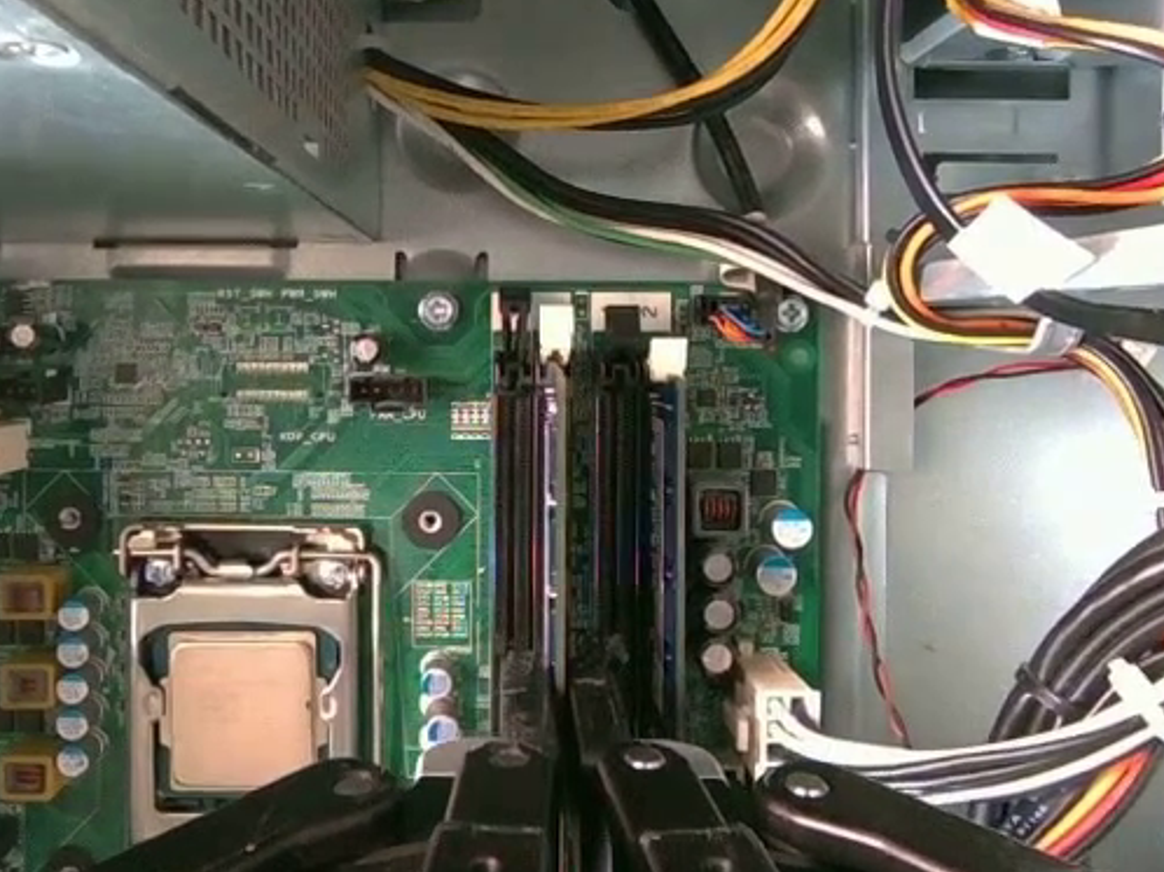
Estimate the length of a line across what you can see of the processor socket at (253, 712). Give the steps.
Actual size ≈ 3.1 cm
Edges: (164, 715), (318, 711)
Size in pixels = √((318 − 164)² + (715 − 711)²) = 154 px
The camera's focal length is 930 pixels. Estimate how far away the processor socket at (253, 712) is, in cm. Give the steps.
Distance from the camera = focal length × actual size ÷ size in pixels = 930 × 3.1 ÷ 154 = 18.7 cm
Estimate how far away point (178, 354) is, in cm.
19.2
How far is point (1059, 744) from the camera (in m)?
0.14
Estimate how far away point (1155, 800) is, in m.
0.21
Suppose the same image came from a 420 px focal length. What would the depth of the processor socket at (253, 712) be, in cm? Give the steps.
Distance from the camera = focal length × actual size ÷ size in pixels = 420 × 3.1 ÷ 154 = 8.5 cm
